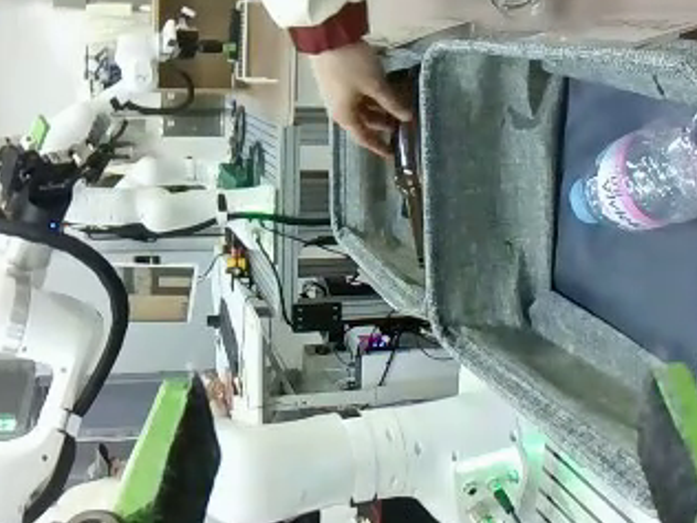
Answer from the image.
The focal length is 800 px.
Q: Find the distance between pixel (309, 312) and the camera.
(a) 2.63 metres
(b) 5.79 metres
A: a
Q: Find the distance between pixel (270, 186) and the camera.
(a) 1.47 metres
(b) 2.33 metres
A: b
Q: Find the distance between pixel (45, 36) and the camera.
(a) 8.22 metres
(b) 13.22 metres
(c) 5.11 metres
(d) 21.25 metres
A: c
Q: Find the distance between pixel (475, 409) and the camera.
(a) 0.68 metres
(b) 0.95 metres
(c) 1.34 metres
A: b
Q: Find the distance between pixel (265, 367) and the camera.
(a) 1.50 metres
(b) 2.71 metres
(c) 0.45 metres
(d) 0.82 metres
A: b
